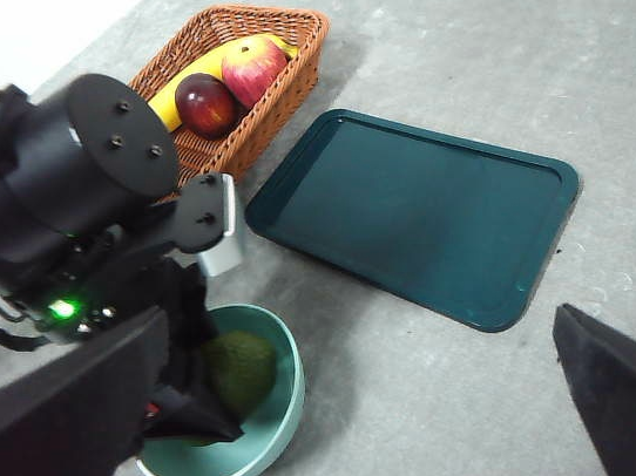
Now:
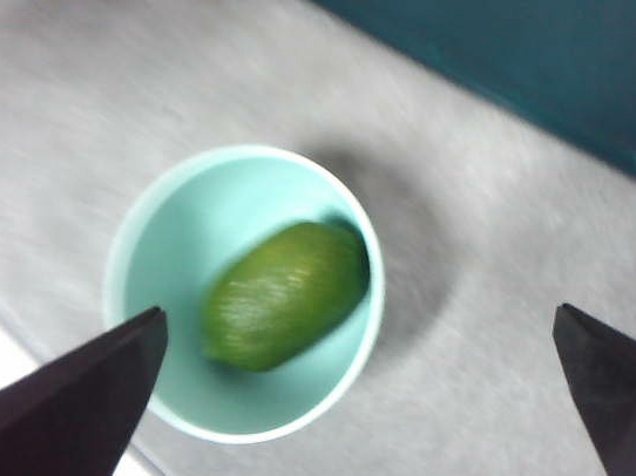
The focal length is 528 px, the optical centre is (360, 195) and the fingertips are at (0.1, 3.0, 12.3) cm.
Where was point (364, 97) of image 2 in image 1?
[309, 295]
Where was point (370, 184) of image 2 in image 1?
[312, 349]
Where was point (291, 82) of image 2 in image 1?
[261, 290]
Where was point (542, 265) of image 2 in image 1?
[424, 390]
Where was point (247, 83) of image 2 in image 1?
[234, 293]
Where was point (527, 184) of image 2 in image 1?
[412, 338]
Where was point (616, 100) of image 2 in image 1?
[458, 282]
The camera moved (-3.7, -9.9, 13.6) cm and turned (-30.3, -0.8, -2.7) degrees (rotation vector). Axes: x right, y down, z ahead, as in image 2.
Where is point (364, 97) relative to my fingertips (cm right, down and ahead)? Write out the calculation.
In image 1: (309, 295)
Lens distortion: small
With the camera's turn undone = (309, 295) rotated by (30.3, 0.8, 2.7) degrees = (317, 5)
Parallax in y = 5 - 97 = -92 px
Pixels from centre = 5 - 195 = -190 px
Depth = (focal length · move down - pixels from centre · move ahead) / parallax = (528 · (-9.9) - (-190) · 13.6) / (-92) = (-5227.2 - (-2584)) / (-92) = -2643.2 / (-92) = 28.7 cm
Right of the camera = (x - centre x) · depth / focal length = (364 - 360) · 28.7 / 528 = 0.2 cm
Down from the camera = (y - centre y) · depth / focal length = (97 - 195) · 28.7 / 528 = -5.3 cm
Offset = (right, down, depth) - fingertips = (0.2, -5.3, 28.7) - (0.1, 3.0, 12.3) = (0.1, -8.3, 16.4) cm
Between the fingers? no
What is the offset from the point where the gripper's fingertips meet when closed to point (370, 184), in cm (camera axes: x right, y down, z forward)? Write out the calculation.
In image 1: (312, 349)
Lens distortion: small
With the camera's turn undone = (312, 349) rotated by (30.3, 0.8, 2.7) degrees = (320, 61)
Parallax in y = 61 - 184 = -123 px
Pixels from centre = 61 - 195 = -134 px
Depth = (focal length · move down - pixels from centre · move ahead) / parallax = (528 · (-9.9) - (-134) · 13.6) / (-123) = (-5227.2 - (-1822.4)) / (-123) = -3404.8 / (-123) = 27.7 cm
Right of the camera = (x - centre x) · depth / focal length = (370 - 360) · 27.7 / 528 = 0.5 cm
Down from the camera = (y - centre y) · depth / focal length = (184 - 195) · 27.7 / 528 = -0.6 cm
Offset = (right, down, depth) - fingertips = (0.5, -0.6, 27.7) - (0.1, 3.0, 12.3) = (0.4, -3.6, 15.4) cm
Between the fingers? no
